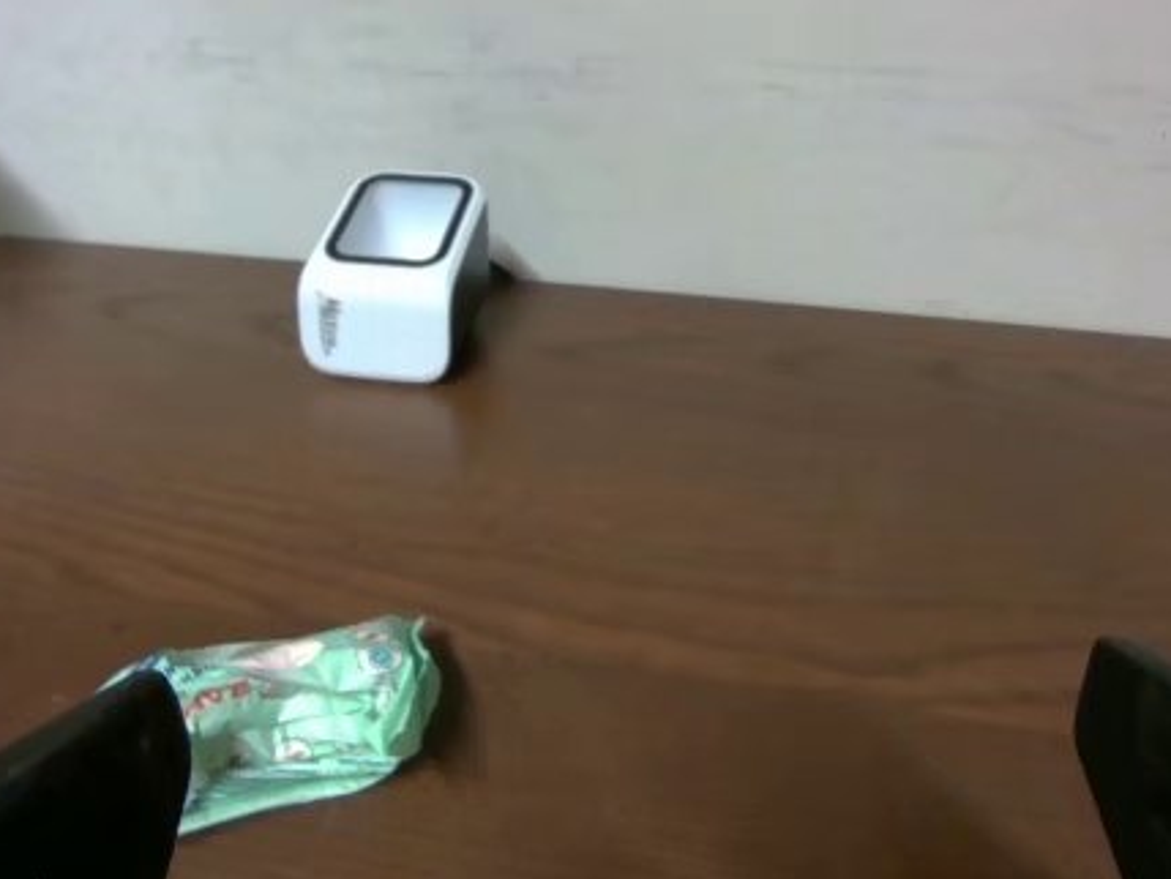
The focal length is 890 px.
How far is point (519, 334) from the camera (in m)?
0.567
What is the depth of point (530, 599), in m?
0.356
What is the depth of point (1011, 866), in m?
0.260
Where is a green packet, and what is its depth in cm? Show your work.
Location: (307, 708)
Opposite edges: (264, 642), (303, 801)
Apparent size = sqrt((303 - 264)^2 + (801 - 642)^2) = 164 px
Real size ≈ 4.9 cm
Depth = focal length * real size / apparent size = 890 * 4.9 / 164 = 26.6 cm
